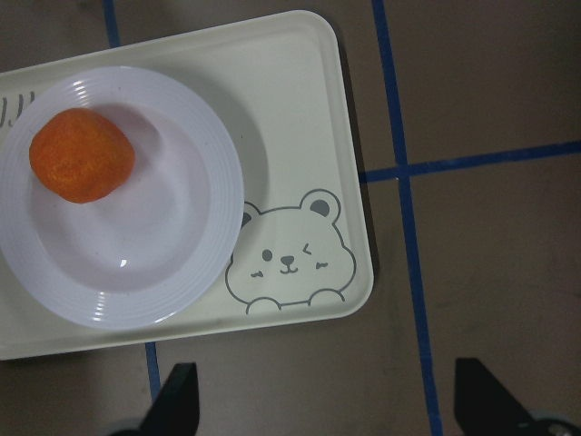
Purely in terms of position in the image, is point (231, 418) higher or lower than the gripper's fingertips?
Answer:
In the image, point (231, 418) appears lower than the gripper's fingertips.
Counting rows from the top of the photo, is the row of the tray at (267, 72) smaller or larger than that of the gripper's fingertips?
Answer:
The row number is smaller for the tray at (267, 72).
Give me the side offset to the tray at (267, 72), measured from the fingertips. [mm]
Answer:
The lateral move that lines the hand up with the tray at (267, 72) is 35 mm to the left.
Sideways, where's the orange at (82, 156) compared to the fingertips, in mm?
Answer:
The side offset from the fingertips to the orange at (82, 156) works out to 170 mm to the left.
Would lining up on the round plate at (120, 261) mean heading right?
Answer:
no
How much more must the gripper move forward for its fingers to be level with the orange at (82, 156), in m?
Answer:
Projected onto the approach axis, the distance from the fingertips to the orange at (82, 156) comes to 0.163 m.
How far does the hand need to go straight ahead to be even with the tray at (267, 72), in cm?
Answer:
The approach-axis offset between the TCP and the tray at (267, 72) is 22.4 cm.
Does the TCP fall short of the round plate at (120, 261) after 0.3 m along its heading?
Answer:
no
